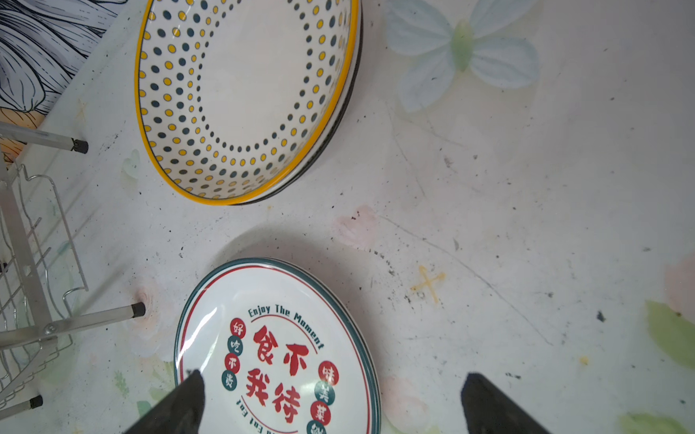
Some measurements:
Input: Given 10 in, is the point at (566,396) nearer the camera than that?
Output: yes
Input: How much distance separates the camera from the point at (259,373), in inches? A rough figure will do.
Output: 9
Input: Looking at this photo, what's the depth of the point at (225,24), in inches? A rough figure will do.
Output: 9
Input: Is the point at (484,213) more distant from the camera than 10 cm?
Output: yes
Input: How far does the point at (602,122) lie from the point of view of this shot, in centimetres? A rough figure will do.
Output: 17
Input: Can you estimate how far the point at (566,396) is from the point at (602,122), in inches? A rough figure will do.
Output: 6
